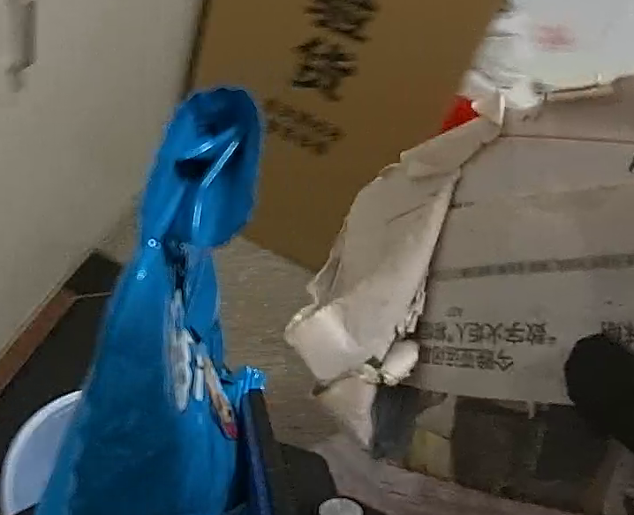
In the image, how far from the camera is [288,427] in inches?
35.28

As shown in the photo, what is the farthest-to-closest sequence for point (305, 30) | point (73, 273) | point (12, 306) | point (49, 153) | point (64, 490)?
point (73, 273) → point (305, 30) → point (12, 306) → point (49, 153) → point (64, 490)

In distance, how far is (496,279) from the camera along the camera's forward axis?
0.456 feet

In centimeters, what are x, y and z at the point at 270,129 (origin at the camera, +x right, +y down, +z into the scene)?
(-7.9, -23.2, 96.6)

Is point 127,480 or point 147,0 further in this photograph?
point 147,0

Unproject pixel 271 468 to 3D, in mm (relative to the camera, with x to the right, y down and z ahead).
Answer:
(-7, 36, 89)

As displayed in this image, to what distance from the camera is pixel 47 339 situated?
2.750 ft

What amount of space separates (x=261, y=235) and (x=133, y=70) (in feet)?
1.566

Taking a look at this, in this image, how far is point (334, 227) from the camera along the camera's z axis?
1072mm

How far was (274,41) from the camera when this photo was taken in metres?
0.850

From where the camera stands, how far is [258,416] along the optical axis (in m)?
0.107

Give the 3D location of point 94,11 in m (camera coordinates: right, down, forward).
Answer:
(-0.247, -0.294, 0.554)

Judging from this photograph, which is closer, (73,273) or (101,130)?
(101,130)

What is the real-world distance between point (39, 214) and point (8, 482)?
369mm

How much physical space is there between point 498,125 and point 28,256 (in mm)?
702

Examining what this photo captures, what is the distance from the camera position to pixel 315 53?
33.33 inches

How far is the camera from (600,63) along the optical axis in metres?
1.334

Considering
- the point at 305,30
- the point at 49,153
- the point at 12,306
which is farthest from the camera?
the point at 305,30

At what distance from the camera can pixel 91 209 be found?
835mm

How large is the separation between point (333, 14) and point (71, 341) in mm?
695

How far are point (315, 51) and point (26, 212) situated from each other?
1.687 ft

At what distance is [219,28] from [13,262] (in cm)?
51.2

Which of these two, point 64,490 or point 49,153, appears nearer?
point 64,490
